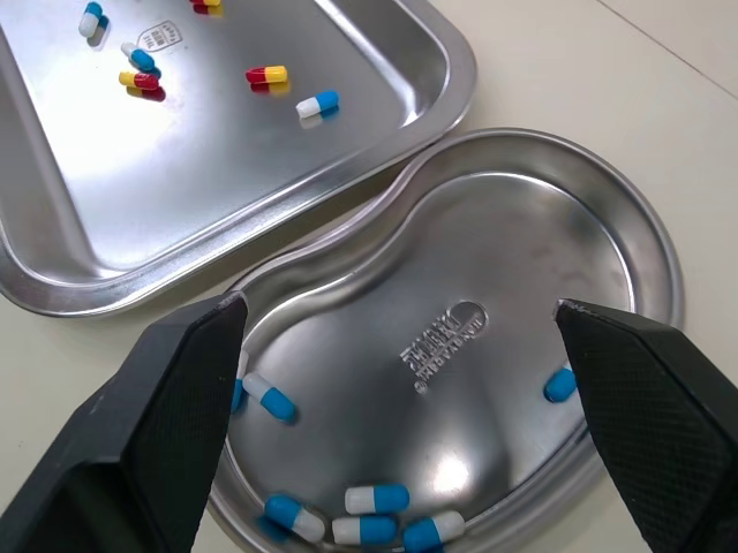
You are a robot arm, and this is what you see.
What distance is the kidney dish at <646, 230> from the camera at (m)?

Roughly 0.164 meters.

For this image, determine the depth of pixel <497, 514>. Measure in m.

Roughly 0.131 meters.

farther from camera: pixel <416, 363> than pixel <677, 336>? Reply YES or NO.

YES.

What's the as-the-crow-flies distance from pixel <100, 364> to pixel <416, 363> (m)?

Roughly 0.116 meters.

